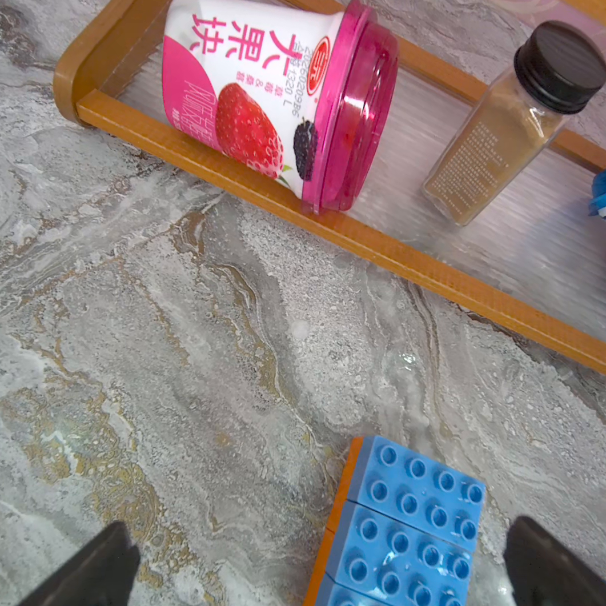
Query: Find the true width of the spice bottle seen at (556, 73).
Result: 4.1 centimeters
